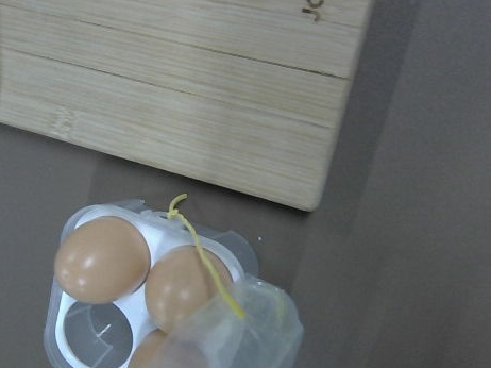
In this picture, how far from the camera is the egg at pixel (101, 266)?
9.3 inches.
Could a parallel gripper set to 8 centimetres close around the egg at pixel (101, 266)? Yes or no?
Yes.
